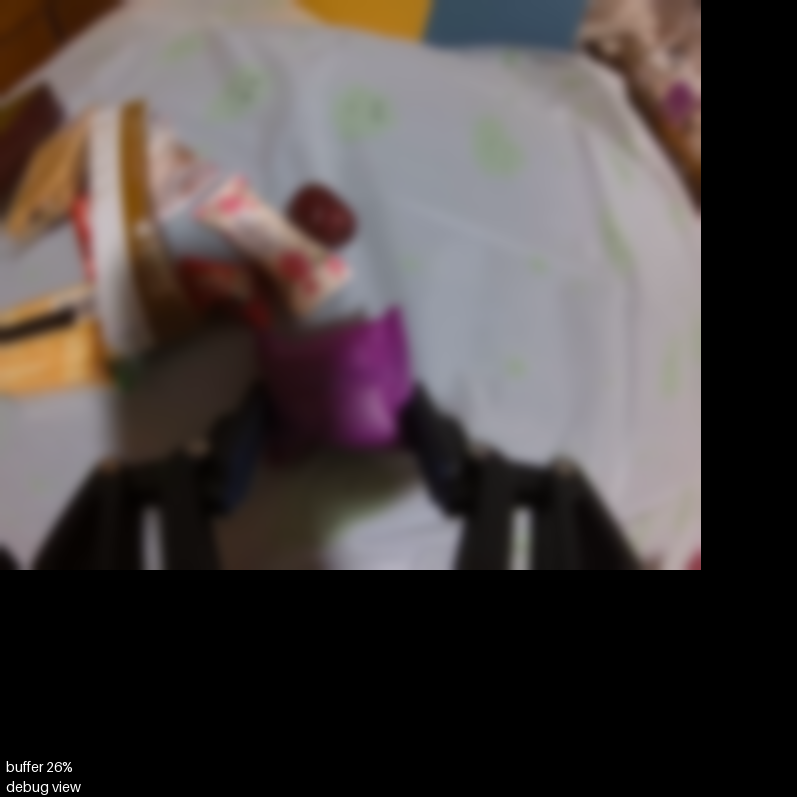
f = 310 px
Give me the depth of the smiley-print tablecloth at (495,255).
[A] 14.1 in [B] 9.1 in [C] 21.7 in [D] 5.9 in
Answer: D
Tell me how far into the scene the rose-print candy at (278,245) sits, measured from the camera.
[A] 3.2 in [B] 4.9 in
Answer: B
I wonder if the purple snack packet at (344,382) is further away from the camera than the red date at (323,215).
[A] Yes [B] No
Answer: B
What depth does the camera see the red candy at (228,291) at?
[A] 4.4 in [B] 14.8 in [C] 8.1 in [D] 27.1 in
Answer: A
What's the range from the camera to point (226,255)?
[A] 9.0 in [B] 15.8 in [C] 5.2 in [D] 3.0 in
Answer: C
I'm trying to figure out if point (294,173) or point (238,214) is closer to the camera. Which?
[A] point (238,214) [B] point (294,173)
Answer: A
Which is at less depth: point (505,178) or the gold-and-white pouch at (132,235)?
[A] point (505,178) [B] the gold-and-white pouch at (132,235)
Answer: B
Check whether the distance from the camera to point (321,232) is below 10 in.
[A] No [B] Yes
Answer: B
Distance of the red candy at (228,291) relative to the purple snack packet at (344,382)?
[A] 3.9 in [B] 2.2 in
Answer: B
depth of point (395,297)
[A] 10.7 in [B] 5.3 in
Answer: B
